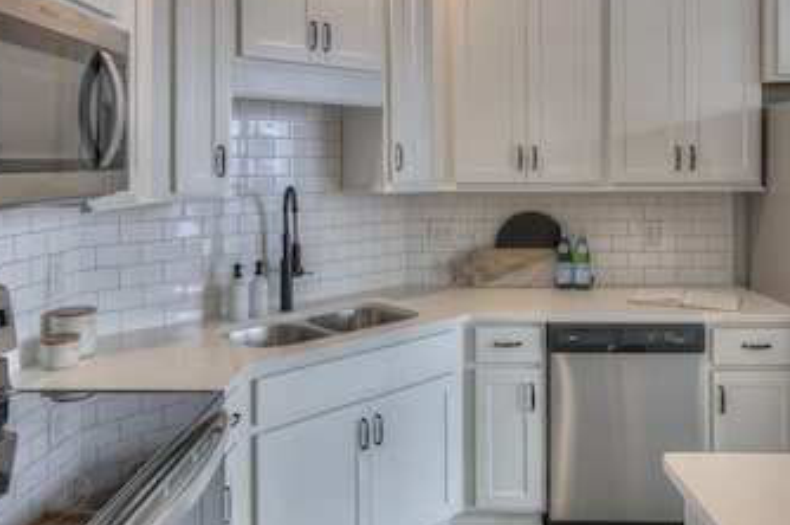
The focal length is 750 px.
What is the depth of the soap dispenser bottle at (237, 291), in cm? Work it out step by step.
Opposite edges: (237, 261), (237, 322)
Physical size ≈ 22.4 cm
Apparent size = 322 - 261 = 61 px
Depth = focal length * physical size / apparent size = 750 * 22.4 / 61 = 275.4 cm
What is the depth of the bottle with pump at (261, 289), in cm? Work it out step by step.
Opposite edges: (260, 260), (260, 318)
Physical size ≈ 21.7 cm
Apparent size = 318 - 260 = 58 px
Depth = focal length * physical size / apparent size = 750 * 21.7 / 58 = 280.6 cm
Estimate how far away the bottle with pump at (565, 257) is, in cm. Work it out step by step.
Opposite edges: (564, 233), (564, 288)
Physical size ≈ 25.7 cm
Apparent size = 288 - 233 = 55 px
Depth = focal length * physical size / apparent size = 750 * 25.7 / 55 = 350.5 cm
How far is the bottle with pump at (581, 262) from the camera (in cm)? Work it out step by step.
Opposite edges: (581, 234), (583, 288)
Physical size ≈ 25.6 cm
Apparent size = sqrt((583 - 581)^2 + (288 - 234)^2) = 54 px
Depth = focal length * physical size / apparent size = 750 * 25.6 / 54 = 355.6 cm
